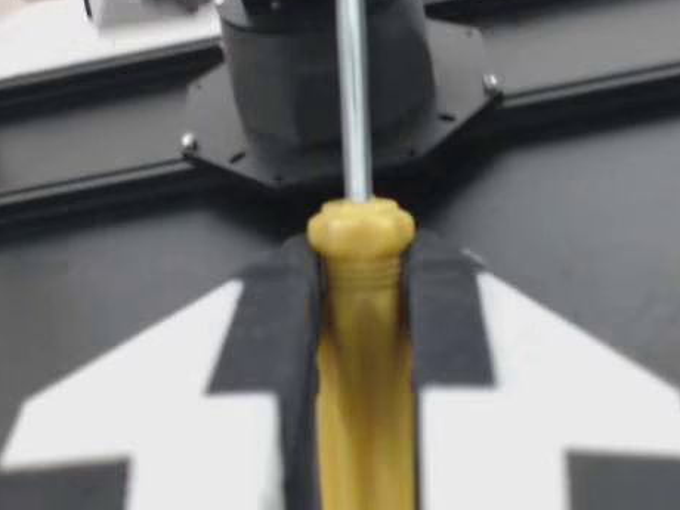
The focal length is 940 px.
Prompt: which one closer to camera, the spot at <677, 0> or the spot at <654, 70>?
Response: spot at <654, 70>

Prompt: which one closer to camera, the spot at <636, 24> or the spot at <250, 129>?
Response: spot at <250, 129>

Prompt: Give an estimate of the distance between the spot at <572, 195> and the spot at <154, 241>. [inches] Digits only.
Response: 9.6

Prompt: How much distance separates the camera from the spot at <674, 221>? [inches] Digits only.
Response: 19.4

